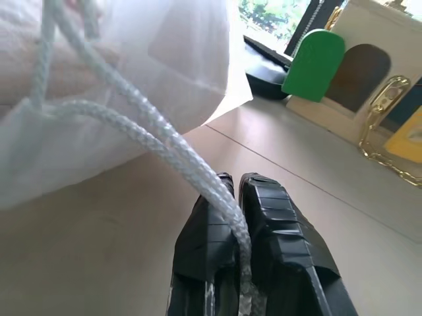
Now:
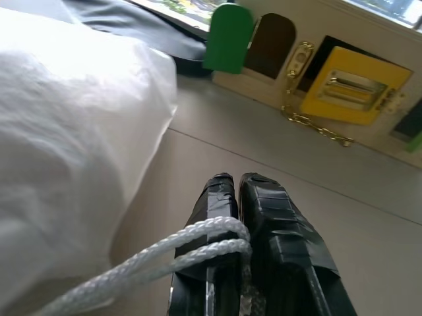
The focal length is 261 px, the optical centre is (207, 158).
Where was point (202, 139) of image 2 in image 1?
[278, 163]
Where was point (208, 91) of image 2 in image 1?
[282, 116]
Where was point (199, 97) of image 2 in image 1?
[273, 120]
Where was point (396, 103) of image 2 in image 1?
out of view
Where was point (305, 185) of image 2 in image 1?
[389, 232]
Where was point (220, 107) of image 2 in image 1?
[294, 133]
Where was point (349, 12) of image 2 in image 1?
out of view
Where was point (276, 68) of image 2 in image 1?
[359, 101]
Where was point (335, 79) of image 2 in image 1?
out of view
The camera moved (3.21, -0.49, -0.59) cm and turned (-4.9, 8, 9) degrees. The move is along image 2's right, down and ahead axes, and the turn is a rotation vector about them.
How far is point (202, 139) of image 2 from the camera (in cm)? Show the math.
In image 1: (278, 163)
Lens distortion: small
With the camera's turn undone = (278, 163) rotated by (4.9, -8, -9) degrees = (239, 133)
Parallax in x = 239 - 202 = 37 px
Pixels from centre = 239 - 207 = 32 px
Depth = (focal length × move right - pixels from centre × move ahead) / parallax = (261 × 3.21 - 32 × (-0.59)) / 37 = (837.81 - (-18.88)) / 37 = 856.69 / 37 = 23.2 cm
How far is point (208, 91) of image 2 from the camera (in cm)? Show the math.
In image 1: (282, 116)
Lens distortion: small
With the camera's turn undone = (282, 116) rotated by (4.9, -8, -9) degrees = (236, 86)
Parallax in x = 236 - 208 = 28 px
Pixels from centre = 236 - 207 = 29 px
Depth = (focal length × move right - pixels from centre × move ahead) / parallax = (261 × 3.21 - 29 × (-0.59)) / 28 = (837.81 - (-17.11)) / 28 = 854.92 / 28 = 30.5 cm
